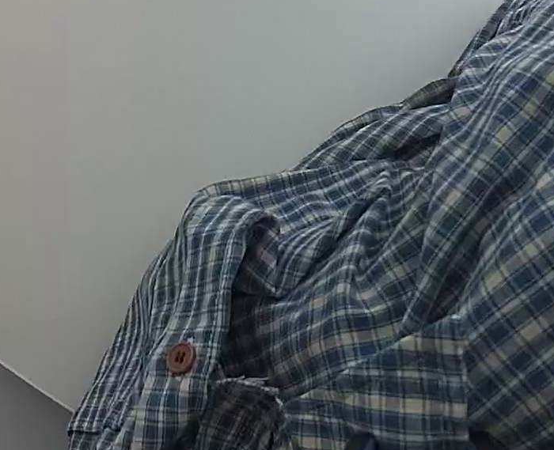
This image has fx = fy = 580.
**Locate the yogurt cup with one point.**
not in view

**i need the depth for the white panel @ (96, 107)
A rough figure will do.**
13 in

